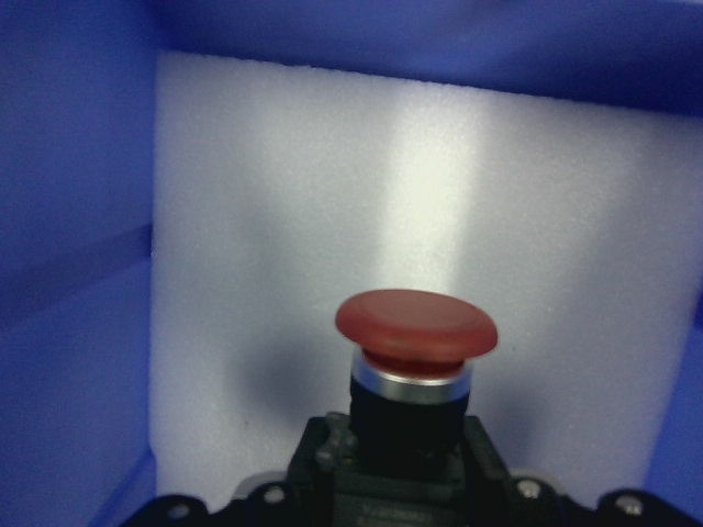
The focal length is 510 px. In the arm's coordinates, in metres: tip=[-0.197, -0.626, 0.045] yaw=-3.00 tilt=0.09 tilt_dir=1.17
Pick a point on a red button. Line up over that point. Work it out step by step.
Red button: pixel (411, 332)
Where the gripper would land: (390, 412)
Offset right in the image ≈ 0.005 m
Offset up in the image ≈ 0.046 m
Image right, in the arm's axes = (cos(yaw), sin(yaw)) = (cos(-3.00), sin(-3.00)) = (-0.990, -0.141)
Image up, in the arm's axes = (-sin(yaw), cos(yaw)) = (0.141, -0.990)
Move = offset right × image right + offset up × image up = 0.005 × (-0.990, -0.141) + 0.046 × (0.141, -0.990) = (0.002, -0.046) m
Goal = tip + move = (-0.197, -0.626) + (0.002, -0.046) = (-0.195, -0.672) m
Length of the move = √(0.002² + (-0.046)²) = 0.046 m
Lined up to begin with (within 0.02 m)? 0.046 ≥ 0.02, so no
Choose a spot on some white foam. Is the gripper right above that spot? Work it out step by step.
White foam: pixel (313, 187)
Where the gripper would land: (390, 412)
Offset right in the image ≈ -0.025 m
Offset up in the image ≈ 0.081 m
Image right, in the arm's axes = (cos(yaw), sin(yaw)) = (cos(-3.00), sin(-3.00)) = (-0.990, -0.141)
Image up, in the arm's axes = (-sin(yaw), cos(yaw)) = (0.141, -0.990)
Move = offset right × image right + offset up × image up = -0.025 × (-0.990, -0.141) + 0.081 × (0.141, -0.990) = (0.036, -0.077) m
Goal = tip + move = (-0.197, -0.626) + (0.036, -0.077) = (-0.161, -0.703) m
Length of the move = √(0.036² + (-0.077)²) = 0.085 m
Lined up (within 0.02 m)? 0.085 ≥ 0.02, so no
